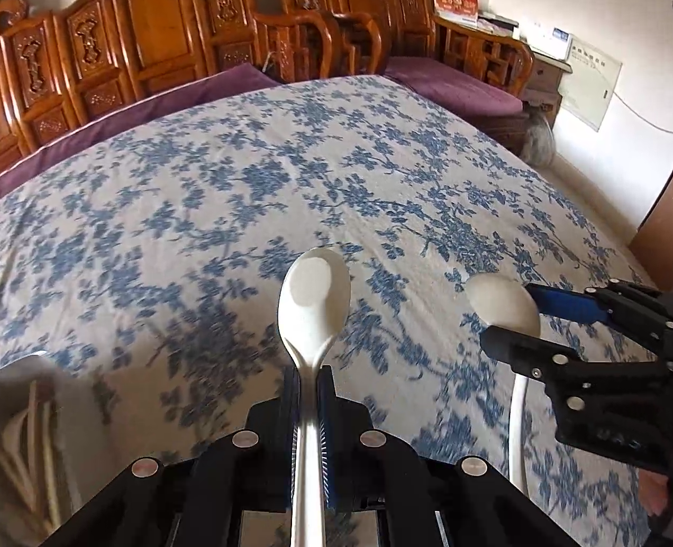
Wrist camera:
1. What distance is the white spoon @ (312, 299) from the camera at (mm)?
about 127 mm
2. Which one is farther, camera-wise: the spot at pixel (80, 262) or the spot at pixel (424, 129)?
the spot at pixel (424, 129)
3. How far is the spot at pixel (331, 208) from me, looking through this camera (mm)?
about 300 mm
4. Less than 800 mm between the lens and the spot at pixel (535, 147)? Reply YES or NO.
NO
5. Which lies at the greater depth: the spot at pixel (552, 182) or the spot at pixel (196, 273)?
the spot at pixel (552, 182)
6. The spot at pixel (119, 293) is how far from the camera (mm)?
about 228 mm
